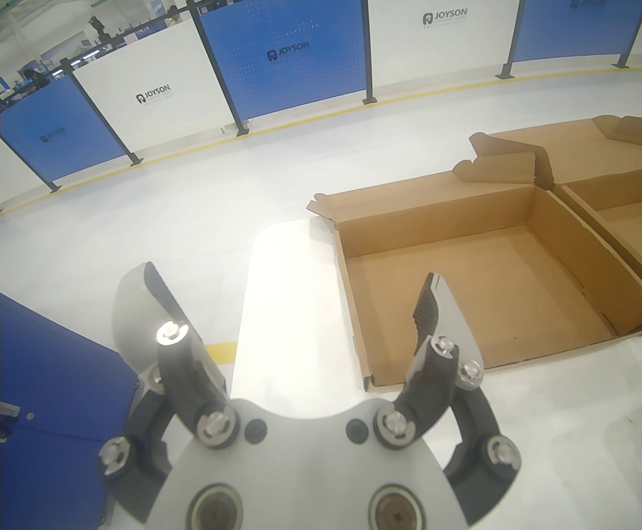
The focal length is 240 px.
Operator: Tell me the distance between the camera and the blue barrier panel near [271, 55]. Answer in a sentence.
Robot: Its depth is about 220.7 cm.
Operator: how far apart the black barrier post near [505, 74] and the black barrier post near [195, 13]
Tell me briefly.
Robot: Estimated: 319.0 cm.
